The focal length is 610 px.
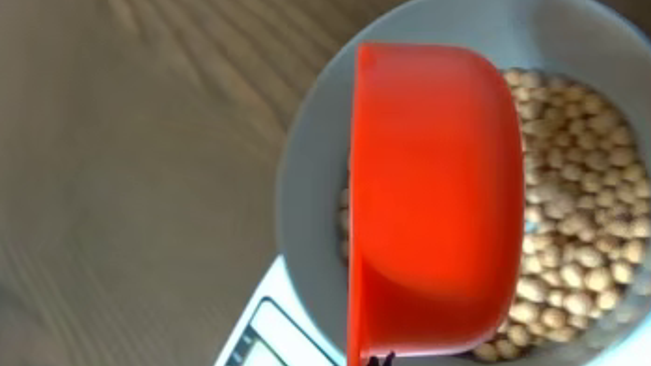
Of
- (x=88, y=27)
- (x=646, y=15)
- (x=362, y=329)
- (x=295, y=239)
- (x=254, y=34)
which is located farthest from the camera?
(x=88, y=27)

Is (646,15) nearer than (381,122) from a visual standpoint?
No

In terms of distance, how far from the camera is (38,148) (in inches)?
16.74

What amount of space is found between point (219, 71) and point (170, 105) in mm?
39

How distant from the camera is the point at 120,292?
0.351 meters

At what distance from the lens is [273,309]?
0.265 m

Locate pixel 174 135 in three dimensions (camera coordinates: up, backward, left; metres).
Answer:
(0.027, -0.354, 0.087)

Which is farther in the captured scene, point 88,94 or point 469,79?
point 88,94

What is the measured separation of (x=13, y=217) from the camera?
1.388 ft

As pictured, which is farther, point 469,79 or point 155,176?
point 155,176

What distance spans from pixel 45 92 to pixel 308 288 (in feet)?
1.068

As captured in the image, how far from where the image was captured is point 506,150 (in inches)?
3.95

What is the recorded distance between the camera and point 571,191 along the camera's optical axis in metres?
0.185

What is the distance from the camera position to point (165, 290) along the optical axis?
1.091 ft

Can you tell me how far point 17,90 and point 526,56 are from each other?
0.392 m

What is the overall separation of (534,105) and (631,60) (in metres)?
0.043

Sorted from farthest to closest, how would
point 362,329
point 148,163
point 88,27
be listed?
point 88,27 → point 148,163 → point 362,329

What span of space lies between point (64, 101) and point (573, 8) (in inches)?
13.99

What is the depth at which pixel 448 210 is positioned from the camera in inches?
3.75

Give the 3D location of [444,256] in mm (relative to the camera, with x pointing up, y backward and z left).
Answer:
(-12, -95, -19)

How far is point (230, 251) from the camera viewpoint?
31.3 centimetres

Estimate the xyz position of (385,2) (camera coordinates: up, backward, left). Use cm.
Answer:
(8.7, -29.6, -2.9)

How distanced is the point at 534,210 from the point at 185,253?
0.663ft
